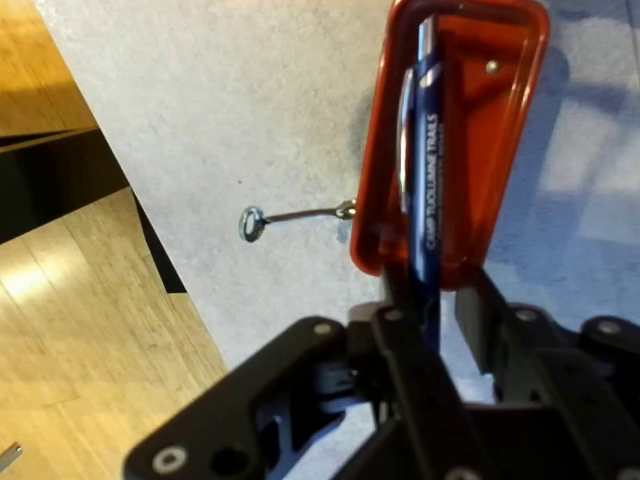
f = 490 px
Prompt: Compute the depth of the pen at (427, 161) in camera coordinates. Use millimetres.
Response: 151 mm

Prompt: What distance separates the red cart at (480, 133) from the camera, in millimetres?
Response: 164 mm

Prompt: What's the distance from my viewpoint to pixel (27, 399), in millimetres?
Response: 1459 mm

Prompt: How far is the pen at (427, 161) located from the red cart at (480, 133), in millimetres?
Response: 28 mm

Prompt: Tell me which of pixel (186, 106) and pixel (639, 124) is more distant from the lens.
Response: pixel (186, 106)

Prompt: pixel (191, 75) further from lens than pixel (589, 379)
Response: yes

